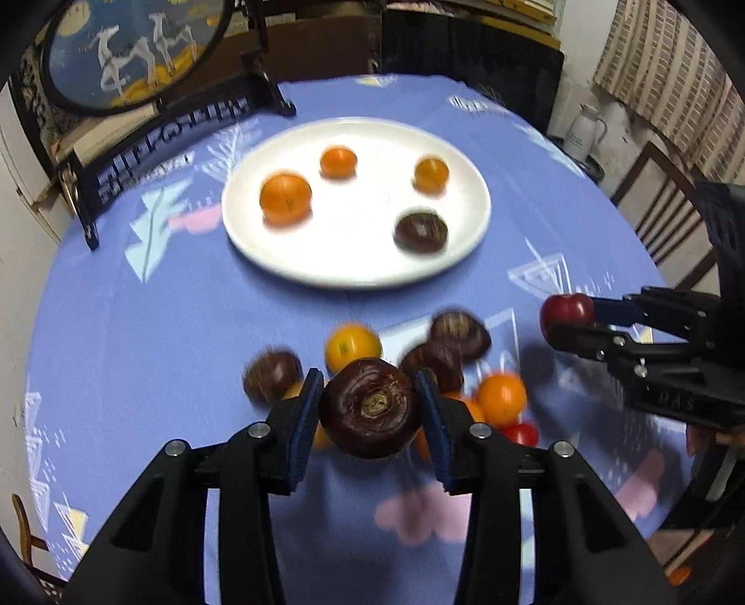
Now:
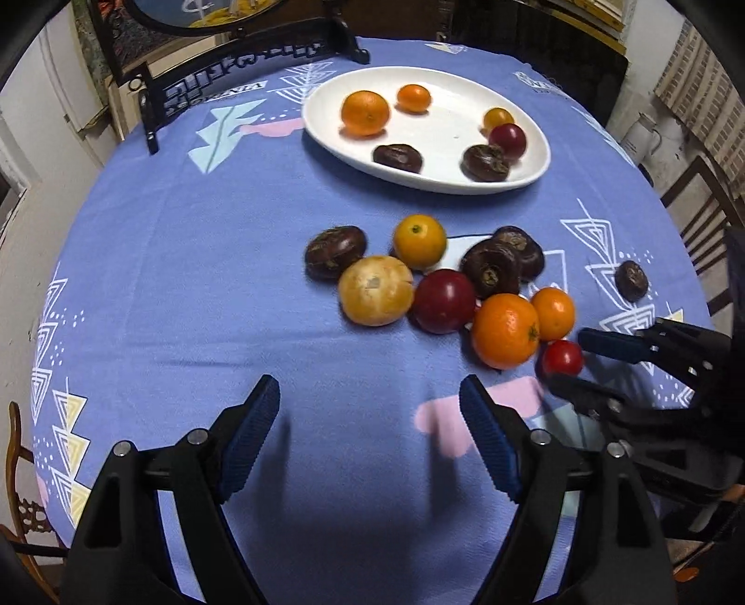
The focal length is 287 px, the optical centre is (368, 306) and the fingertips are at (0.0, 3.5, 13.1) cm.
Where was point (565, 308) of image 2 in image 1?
[513, 393]
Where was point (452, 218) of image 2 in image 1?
[386, 307]
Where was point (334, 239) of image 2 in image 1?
[265, 370]
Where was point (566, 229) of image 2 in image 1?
[514, 284]
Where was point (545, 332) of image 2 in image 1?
[494, 420]
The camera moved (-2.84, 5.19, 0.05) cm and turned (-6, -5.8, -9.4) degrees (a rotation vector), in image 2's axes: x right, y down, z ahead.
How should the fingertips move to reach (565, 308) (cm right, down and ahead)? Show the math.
In image 1: (513, 393)
Lens distortion: too large to triangulate
Depth by eye ≈ 15.0 cm
Right of the camera ≈ 12.5 cm
Down from the camera ≈ 0.1 cm
From the fingertips = (right, down, depth) − fingertips = (12.5, 0.1, 15.0) − (0.0, 3.5, 13.1) = (12.5, -3.4, 1.9) cm
Would the fingertips close on that exact spot? no
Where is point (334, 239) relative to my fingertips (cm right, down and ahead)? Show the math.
In image 1: (265, 370)
Lens distortion: small
Without the rotation = (265, 370) rotated by (6, 5.8, 9.4) degrees = (292, 323)
Disparity in y = 323 − 239 = 84 px
Pixels from centre = 323 − 306 = 17 px
Depth = (focal length × move down − pixels from centre × move ahead) / disparity = (287 × 5.19 − 17 × 0.05) / 84 = (1489.53 − 0.85) / 84 = 1488.68 / 84 = 17.7 cm
Right of the camera = (x − centre x) × depth / focal length = (334 − 368) × 17.7 / 287 = -2.1 cm
Down from the camera = (y − centre y) × depth / focal length = (239 − 306) × 17.7 / 287 = -4.1 cm
From the fingertips = (right, down, depth) − fingertips = (-2.1, -4.1, 17.7) − (0.0, 3.5, 13.1) = (-2.1, -7.6, 4.6) cm
Would the fingertips close on that exact spot? no
